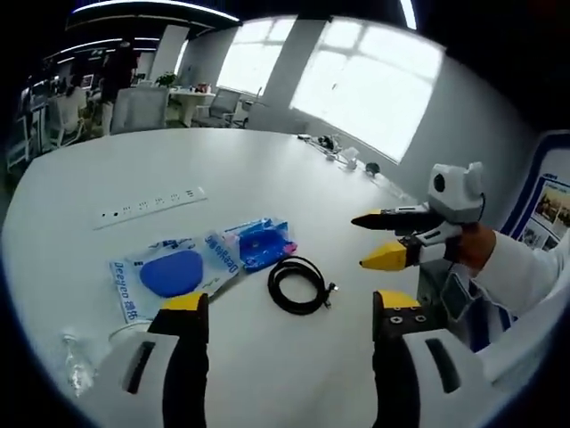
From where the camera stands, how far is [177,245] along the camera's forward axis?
0.283 m

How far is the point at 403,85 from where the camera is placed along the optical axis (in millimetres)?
1537

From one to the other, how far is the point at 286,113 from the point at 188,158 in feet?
7.852

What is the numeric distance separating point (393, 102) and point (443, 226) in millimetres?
2268

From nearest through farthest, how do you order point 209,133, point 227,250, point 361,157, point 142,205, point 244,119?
point 227,250 → point 142,205 → point 209,133 → point 361,157 → point 244,119

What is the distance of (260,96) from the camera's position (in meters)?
2.730

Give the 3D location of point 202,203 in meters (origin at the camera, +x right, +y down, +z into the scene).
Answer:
(-0.207, -0.020, 0.407)

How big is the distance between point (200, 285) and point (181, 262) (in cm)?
5.2

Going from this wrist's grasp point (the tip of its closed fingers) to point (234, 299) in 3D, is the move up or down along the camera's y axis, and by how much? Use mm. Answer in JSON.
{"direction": "down", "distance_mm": 84}

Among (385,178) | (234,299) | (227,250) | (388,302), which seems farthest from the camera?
(385,178)

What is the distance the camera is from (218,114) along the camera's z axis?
249.2 centimetres

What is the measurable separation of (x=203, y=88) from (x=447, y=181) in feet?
12.325

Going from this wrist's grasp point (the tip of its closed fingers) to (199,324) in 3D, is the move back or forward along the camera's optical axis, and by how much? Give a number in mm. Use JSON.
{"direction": "back", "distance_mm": 53}

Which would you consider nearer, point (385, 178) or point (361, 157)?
point (385, 178)

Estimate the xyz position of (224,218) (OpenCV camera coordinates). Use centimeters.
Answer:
(-14.6, 1.3, 40.0)

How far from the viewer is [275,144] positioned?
105.2 cm

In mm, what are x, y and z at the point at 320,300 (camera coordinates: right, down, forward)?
(52, 156, 301)

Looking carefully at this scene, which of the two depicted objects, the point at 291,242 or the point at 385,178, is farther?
the point at 385,178

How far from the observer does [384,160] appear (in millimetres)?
1951

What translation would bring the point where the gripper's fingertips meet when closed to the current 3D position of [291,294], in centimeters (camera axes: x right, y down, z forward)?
(0.4, 9.3, 18.1)

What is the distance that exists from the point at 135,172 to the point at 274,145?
75.6cm

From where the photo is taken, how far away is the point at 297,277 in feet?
1.119

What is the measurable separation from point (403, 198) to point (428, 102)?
4.394ft

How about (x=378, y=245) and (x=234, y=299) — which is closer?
(x=234, y=299)

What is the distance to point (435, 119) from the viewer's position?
1.422 metres

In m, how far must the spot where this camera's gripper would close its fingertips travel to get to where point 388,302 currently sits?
0.069

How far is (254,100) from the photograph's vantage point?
2830 millimetres
